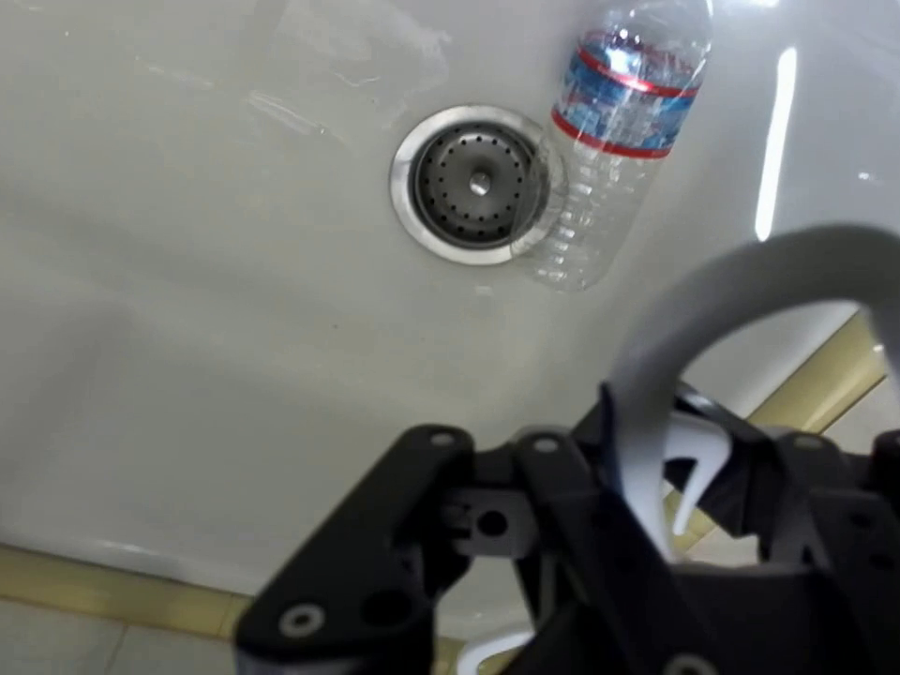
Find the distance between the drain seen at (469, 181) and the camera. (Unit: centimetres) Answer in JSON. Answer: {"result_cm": 45.3}
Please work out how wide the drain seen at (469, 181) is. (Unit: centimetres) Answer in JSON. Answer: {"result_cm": 10.1}
